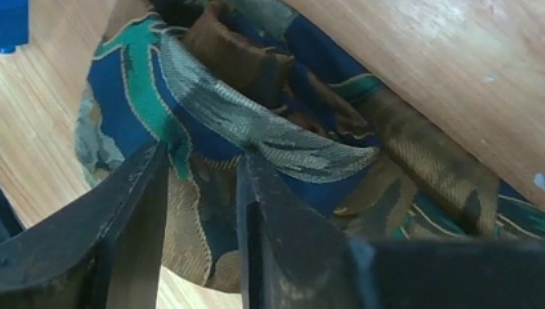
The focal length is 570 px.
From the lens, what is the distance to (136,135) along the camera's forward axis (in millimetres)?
149

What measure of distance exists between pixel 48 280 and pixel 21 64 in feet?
0.812

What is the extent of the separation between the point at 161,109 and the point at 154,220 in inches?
1.15

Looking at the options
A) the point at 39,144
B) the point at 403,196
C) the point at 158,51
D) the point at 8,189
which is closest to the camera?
the point at 158,51

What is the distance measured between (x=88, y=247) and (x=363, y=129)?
0.308 feet

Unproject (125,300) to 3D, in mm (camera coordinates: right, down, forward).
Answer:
(-24, 24, 96)

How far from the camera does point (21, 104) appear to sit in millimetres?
289

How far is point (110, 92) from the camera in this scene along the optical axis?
0.152m

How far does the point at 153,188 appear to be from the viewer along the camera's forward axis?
0.413 feet

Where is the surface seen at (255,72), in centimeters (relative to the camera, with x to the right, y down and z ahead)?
(-0.4, -2.2, 14.8)

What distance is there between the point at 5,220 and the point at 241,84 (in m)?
0.254

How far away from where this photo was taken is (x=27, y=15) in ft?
0.857

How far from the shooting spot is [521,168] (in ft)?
0.499

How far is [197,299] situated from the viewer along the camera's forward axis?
0.247 m

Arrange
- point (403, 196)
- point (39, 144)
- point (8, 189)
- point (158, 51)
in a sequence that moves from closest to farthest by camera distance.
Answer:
point (158, 51)
point (403, 196)
point (39, 144)
point (8, 189)

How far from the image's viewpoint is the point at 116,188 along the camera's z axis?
0.108 m

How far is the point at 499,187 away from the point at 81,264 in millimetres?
115

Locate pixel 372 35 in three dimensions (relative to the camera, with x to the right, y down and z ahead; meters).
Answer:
(0.029, -0.034, 0.164)

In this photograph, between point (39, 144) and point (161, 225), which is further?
point (39, 144)

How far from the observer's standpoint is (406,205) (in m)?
0.159

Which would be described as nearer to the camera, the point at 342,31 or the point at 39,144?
the point at 342,31

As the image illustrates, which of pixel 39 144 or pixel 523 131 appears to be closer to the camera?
pixel 523 131
